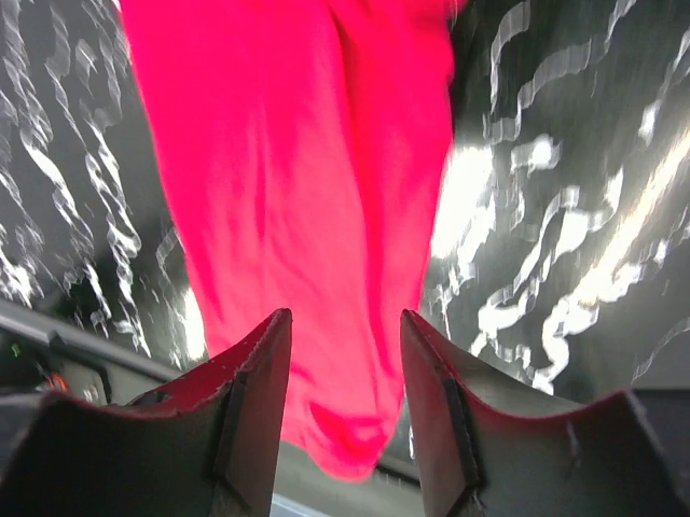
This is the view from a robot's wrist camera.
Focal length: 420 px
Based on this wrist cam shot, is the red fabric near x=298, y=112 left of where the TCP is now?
yes
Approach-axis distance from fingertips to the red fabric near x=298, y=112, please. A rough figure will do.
131 millimeters
